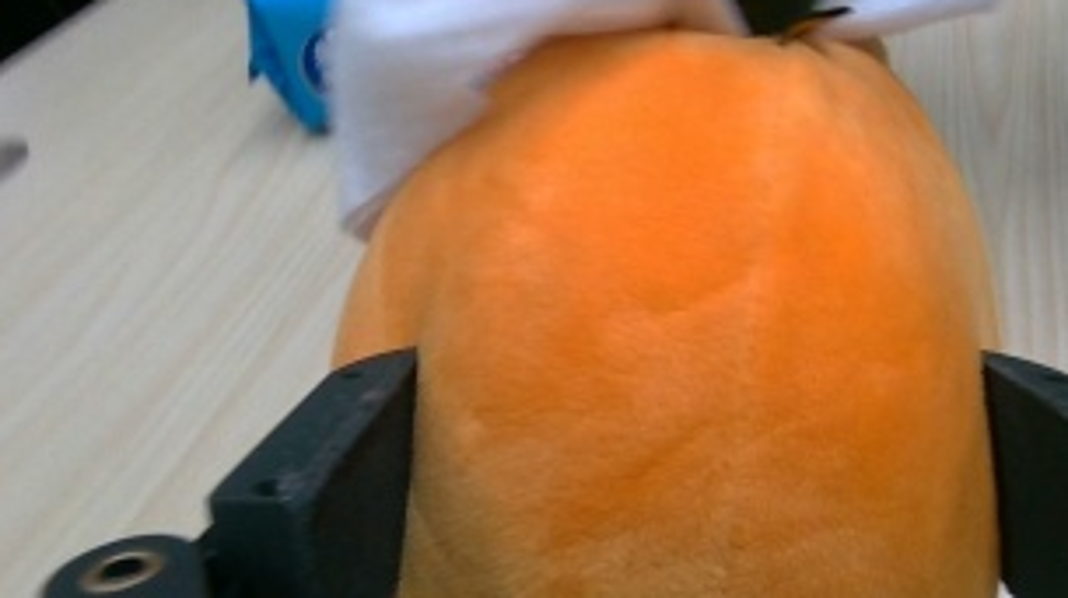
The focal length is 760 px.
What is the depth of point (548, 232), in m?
0.08
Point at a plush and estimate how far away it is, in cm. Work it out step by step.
Pixel: (670, 267)
Edges: (422, 400), (979, 395)
Size in pixels = sqrt((979 - 422)**2 + (400 - 395)**2) = 557 px
Actual size ~ 6.1 cm
Distance from the camera = focal length * actual size / size in pixels = 760 * 6.1 / 557 = 8.3 cm
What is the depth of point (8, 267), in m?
0.30
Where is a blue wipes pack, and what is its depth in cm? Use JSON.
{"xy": [281, 40], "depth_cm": 29.9}
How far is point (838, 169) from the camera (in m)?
0.08
